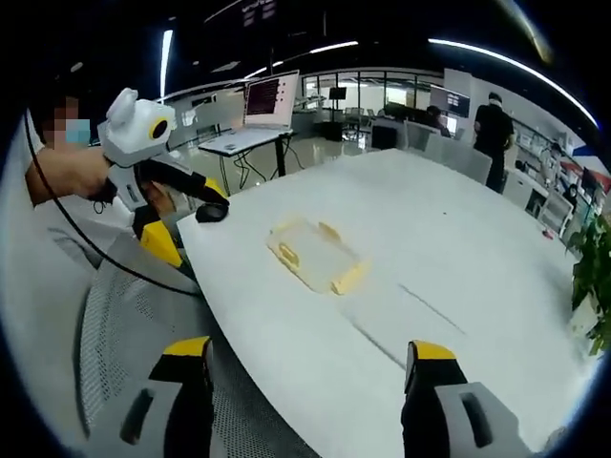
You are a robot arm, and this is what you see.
How far apart, point to point, are point 223,319 and point 438,361?
(a) 590 mm
(b) 283 mm
b
How far apart, point to point, are point 184,317 and the container near 317,255?
(a) 252 mm
(b) 115 mm
a
How far apart, point to point, are point 262,335 and point 380,282?
(a) 202 mm
(b) 329 mm
(c) 537 mm
(d) 876 mm
a
How far apart, point to point, are point 418,104 and point 448,111?
(a) 3123 mm
(b) 1582 mm
a
Please report the distance between the lens and the container near 317,255.
(a) 175 mm
(b) 368 mm
(c) 83 mm
b
